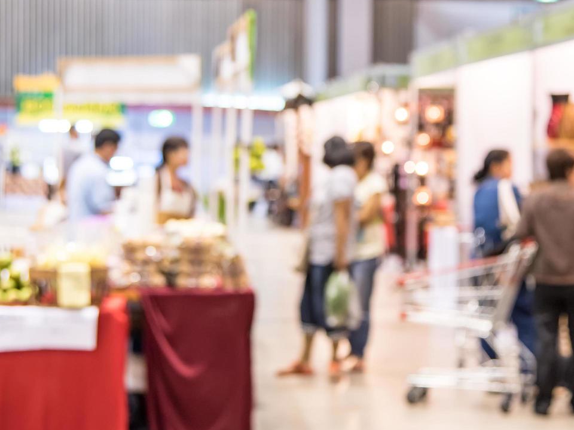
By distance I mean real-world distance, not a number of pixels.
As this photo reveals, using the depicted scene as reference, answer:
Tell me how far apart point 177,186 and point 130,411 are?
370 centimetres

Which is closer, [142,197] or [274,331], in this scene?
[142,197]

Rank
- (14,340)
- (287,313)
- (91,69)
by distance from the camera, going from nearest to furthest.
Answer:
(14,340), (91,69), (287,313)

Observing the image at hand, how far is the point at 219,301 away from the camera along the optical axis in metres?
9.68

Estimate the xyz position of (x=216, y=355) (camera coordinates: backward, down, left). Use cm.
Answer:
(-969, 66, 33)

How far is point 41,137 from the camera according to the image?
43899 millimetres

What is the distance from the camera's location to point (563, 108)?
14.3m

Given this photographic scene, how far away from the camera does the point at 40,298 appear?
29.6 feet

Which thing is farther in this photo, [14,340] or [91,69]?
[91,69]

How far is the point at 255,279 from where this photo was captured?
2454 centimetres

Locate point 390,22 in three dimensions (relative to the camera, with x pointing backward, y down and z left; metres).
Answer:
(-42.79, -3.97, -2.13)

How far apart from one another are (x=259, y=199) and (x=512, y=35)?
32.0 m

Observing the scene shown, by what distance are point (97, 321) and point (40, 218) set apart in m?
5.63

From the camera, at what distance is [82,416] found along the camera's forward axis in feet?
28.8

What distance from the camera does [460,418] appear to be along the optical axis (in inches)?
438

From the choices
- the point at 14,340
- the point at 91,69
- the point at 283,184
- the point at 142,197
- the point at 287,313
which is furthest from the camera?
the point at 283,184

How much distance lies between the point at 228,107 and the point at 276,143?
33.0 m

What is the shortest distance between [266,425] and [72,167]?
523 cm

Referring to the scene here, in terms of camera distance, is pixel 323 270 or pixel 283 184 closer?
pixel 323 270

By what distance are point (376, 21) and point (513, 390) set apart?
104 ft

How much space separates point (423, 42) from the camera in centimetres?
4290

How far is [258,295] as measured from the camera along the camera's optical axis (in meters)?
21.5

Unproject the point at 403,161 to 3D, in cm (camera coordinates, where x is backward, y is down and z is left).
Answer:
(-2512, -65, -141)
